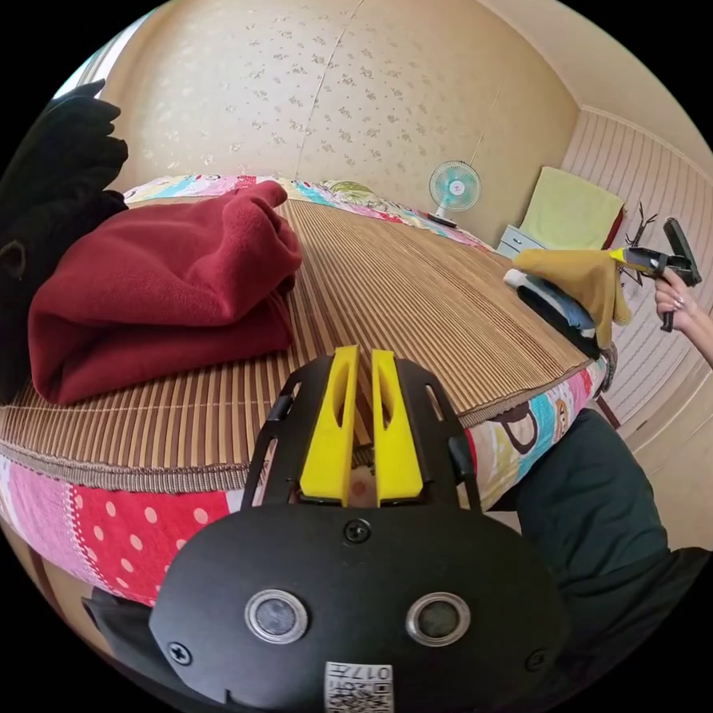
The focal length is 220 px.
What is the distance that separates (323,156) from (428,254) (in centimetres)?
150.8

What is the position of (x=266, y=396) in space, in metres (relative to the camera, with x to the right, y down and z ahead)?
(-0.071, 0.031, 0.169)

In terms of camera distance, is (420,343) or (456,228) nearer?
(420,343)

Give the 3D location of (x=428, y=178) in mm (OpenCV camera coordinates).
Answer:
(658, -1696, 1669)

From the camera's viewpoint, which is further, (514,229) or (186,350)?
(514,229)

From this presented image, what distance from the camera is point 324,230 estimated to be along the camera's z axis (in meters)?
0.562

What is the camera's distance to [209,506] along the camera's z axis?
0.341ft

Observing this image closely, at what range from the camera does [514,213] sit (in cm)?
210.7

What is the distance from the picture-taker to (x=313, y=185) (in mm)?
1372

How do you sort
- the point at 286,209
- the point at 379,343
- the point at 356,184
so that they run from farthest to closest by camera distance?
the point at 356,184 → the point at 286,209 → the point at 379,343

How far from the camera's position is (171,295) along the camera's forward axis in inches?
4.54

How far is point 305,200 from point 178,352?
1002 mm

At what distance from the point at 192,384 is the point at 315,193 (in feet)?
4.570

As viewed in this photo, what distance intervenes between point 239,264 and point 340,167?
199.7 cm

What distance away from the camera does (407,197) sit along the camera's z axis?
1.780 meters

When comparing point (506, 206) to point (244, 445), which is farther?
point (506, 206)

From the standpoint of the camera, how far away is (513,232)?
2149 millimetres

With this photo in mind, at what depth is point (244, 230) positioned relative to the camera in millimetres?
108

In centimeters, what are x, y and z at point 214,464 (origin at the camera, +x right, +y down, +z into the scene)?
(-9.2, 6.9, 11.9)

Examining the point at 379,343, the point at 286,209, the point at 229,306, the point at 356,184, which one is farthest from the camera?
the point at 356,184

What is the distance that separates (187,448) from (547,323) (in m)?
0.911

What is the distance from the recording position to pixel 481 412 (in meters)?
0.227

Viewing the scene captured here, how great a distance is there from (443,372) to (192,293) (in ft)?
0.841
